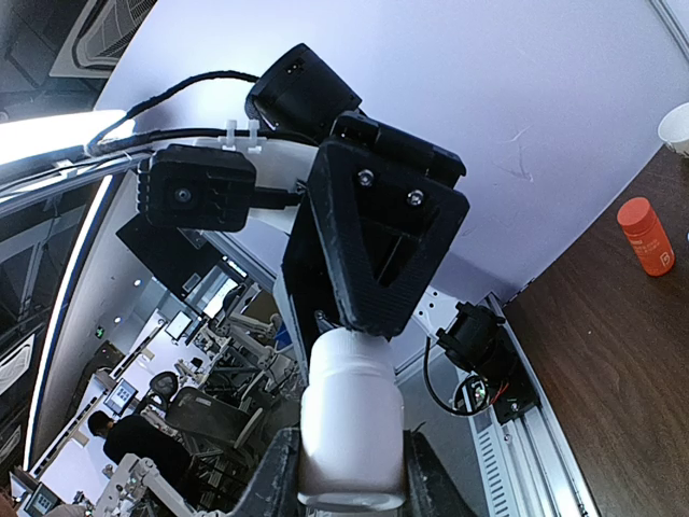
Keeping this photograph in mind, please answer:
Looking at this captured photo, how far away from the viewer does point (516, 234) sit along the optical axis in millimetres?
668

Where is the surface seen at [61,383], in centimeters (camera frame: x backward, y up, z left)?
(-385.1, -182.6, 409.4)

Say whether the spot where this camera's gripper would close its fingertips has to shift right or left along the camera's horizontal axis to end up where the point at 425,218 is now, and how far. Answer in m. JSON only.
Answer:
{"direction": "right", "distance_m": 0.029}

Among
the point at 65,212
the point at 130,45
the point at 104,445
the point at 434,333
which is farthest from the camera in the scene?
the point at 65,212

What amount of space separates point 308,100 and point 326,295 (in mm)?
123

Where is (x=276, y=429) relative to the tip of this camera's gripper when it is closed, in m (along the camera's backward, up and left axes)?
(-1.725, -0.893, 0.403)

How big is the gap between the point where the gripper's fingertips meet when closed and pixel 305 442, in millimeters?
20

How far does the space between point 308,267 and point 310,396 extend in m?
0.09

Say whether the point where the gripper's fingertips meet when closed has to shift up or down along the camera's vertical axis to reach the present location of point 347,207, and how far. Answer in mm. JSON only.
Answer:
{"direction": "up", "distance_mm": 71}

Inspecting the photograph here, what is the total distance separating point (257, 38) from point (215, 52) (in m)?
0.09

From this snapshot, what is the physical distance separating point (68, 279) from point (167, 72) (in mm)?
3973

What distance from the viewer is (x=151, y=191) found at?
14.3cm

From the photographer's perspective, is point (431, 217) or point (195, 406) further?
point (195, 406)

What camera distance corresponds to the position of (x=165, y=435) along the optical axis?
2159mm

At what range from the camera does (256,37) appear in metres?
0.57

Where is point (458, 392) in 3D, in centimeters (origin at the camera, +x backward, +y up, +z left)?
(-58.9, -23.9, -18.9)

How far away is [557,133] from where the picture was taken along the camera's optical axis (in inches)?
23.16

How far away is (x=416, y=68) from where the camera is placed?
0.58 m

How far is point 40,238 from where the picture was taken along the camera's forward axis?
9.493 feet

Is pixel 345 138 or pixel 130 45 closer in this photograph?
pixel 345 138

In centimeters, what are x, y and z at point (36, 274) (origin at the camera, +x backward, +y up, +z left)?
(-314.3, -21.6, 363.3)

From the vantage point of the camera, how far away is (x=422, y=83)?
1.925ft

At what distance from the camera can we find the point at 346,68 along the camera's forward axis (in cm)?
58.8

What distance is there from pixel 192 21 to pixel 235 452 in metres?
2.01

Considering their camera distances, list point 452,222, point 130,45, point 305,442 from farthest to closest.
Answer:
point 130,45
point 452,222
point 305,442

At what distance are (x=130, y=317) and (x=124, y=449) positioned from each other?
104.01 inches

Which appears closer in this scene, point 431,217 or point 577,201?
point 431,217
